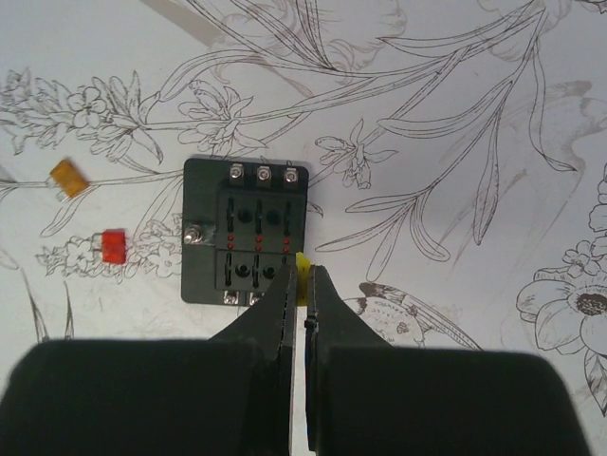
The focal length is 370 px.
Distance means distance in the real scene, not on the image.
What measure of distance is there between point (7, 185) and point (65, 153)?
0.040m

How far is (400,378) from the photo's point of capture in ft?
0.107

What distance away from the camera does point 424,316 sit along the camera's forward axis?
235 mm

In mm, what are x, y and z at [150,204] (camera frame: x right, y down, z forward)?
(-91, -15, 217)

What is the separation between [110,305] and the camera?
0.227 metres

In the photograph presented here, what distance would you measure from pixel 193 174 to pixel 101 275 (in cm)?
8.5

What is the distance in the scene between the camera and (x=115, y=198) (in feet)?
0.706

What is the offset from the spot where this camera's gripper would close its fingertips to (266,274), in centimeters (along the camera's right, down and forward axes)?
(-1.7, 0.6, 5.6)

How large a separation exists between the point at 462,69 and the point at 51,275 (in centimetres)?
26.9

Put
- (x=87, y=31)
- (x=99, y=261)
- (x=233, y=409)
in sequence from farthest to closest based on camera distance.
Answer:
(x=99, y=261) → (x=87, y=31) → (x=233, y=409)

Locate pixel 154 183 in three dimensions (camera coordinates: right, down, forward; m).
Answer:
(-0.088, -0.027, 0.215)

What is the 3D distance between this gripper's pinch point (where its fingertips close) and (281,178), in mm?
77

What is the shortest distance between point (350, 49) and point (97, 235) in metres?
0.181

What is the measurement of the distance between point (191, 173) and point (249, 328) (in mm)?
148

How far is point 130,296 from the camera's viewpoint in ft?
0.742

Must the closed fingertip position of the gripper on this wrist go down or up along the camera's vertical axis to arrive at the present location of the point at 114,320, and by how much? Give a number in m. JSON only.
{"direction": "down", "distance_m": 0.038}

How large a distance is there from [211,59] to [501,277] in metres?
0.215

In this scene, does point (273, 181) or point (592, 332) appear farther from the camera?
point (592, 332)

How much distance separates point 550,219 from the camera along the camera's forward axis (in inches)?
8.89

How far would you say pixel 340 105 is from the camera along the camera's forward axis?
21.0 centimetres

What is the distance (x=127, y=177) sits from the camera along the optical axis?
0.700ft

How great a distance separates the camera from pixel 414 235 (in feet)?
0.738

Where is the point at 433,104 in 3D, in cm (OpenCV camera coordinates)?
(7.3, -7.1, 21.2)

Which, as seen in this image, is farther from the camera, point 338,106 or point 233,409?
point 338,106

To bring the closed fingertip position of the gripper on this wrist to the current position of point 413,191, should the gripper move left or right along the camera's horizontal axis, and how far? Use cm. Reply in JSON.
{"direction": "right", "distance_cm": 6.9}

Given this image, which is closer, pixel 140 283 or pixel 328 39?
pixel 328 39

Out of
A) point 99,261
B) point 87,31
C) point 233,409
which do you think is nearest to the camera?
point 233,409
